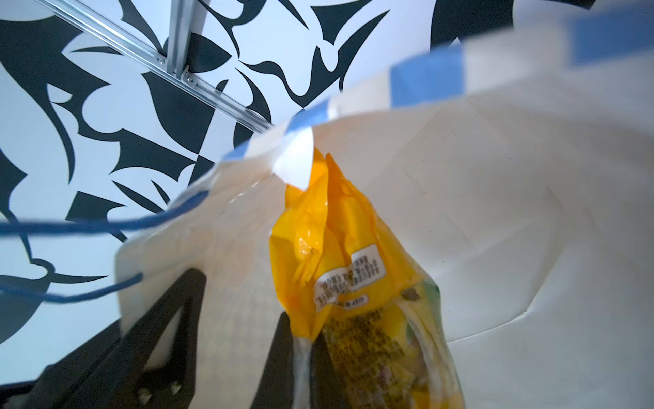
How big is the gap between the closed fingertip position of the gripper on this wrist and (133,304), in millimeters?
104

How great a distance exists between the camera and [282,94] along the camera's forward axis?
510 millimetres

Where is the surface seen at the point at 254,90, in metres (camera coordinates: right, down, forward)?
(-0.138, -0.245, 0.521)

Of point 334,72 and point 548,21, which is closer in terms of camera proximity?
point 548,21

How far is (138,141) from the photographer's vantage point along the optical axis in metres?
0.498

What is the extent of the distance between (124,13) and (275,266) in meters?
0.580

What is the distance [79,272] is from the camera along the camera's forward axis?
0.443 m

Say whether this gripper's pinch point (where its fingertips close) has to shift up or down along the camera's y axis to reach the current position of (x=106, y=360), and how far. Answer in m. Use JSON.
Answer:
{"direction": "down", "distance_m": 0.023}

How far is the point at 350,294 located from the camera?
8.9 cm

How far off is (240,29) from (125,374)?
45.0cm

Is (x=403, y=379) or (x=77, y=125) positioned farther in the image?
(x=77, y=125)

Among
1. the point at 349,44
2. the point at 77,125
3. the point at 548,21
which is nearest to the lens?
the point at 548,21

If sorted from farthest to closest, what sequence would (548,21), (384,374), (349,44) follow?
(349,44)
(548,21)
(384,374)

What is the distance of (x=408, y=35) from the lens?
0.329 metres

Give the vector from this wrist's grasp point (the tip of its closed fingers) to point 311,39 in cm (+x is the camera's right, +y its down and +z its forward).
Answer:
(-0.7, -30.3, 27.5)

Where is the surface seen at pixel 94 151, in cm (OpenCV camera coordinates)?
(-44.5, -10.4, 46.1)

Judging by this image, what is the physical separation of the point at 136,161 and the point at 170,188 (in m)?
0.081

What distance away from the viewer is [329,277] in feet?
0.294

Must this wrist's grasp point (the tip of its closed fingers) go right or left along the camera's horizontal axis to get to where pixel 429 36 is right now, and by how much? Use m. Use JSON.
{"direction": "right", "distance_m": 0.161}

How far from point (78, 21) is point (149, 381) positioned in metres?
0.634

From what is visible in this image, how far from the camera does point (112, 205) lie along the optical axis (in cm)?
47.5

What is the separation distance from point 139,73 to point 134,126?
108 millimetres

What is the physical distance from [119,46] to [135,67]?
38mm

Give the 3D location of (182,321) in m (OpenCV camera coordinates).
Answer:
(-0.086, 0.070, 0.148)

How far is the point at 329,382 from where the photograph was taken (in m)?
0.064

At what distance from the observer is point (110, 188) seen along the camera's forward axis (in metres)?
0.475

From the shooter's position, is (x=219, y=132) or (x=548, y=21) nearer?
(x=548, y=21)
